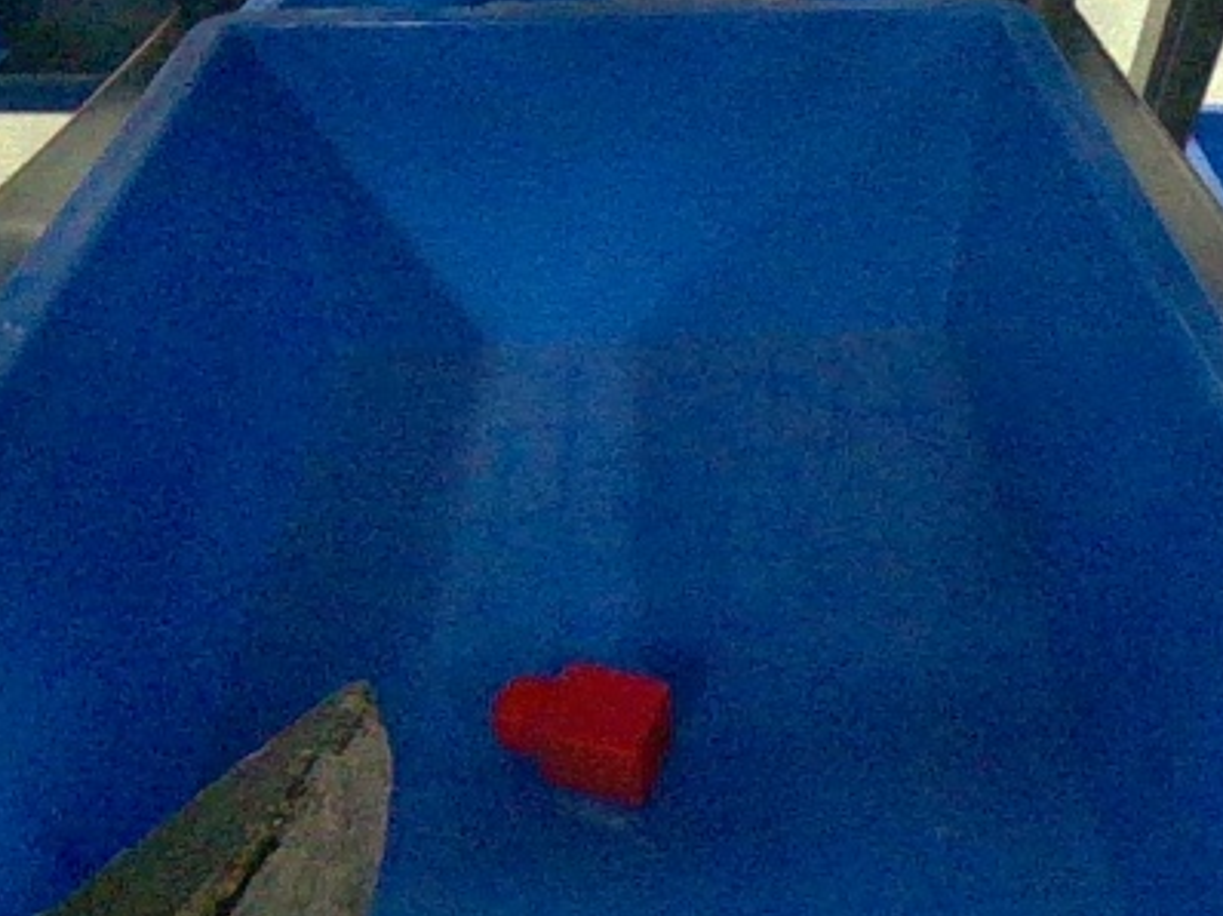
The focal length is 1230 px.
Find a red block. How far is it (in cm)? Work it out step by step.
Location: (594, 723)
Edge pixels: (495, 701), (664, 749)
Apparent size = √((664 − 495)² + (749 − 701)²) = 176 px
True size ≈ 6.1 cm
Depth = focal length × true size / apparent size = 1230 × 6.1 / 176 = 42.6 cm
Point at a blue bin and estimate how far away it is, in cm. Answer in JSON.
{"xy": [763, 361], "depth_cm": 62.5}
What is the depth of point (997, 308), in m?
0.55
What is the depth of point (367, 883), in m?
0.09
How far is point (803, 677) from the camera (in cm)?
47.2
